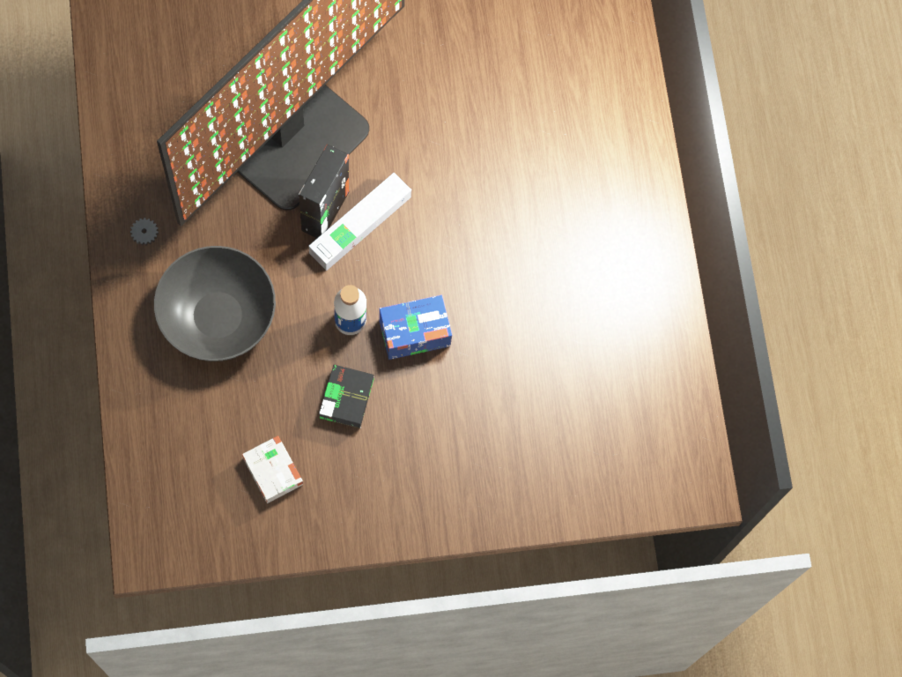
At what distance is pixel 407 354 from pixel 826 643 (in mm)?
1258

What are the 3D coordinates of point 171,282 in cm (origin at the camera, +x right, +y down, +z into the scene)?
(-46.1, -9.2, 311.4)

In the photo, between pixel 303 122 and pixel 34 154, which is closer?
pixel 303 122

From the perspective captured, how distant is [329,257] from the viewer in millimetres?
3143

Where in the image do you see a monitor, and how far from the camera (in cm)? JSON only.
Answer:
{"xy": [274, 108], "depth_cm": 302.9}

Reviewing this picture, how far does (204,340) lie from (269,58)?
1.702ft

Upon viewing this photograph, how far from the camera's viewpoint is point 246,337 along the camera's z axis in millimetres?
3119

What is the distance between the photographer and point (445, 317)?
10.158 ft

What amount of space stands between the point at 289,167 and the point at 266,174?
41 mm

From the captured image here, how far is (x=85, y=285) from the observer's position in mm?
4014

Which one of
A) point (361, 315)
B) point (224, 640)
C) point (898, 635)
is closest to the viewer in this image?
point (224, 640)

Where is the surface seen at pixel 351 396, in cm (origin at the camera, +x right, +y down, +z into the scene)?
(-16.3, 9.4, 308.1)

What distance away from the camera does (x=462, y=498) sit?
3068mm

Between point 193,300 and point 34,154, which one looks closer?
point 193,300

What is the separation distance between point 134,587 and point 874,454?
67.40 inches

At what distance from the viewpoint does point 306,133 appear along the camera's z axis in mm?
3238

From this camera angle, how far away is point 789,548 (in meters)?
3.913

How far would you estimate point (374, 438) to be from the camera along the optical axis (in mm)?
3092
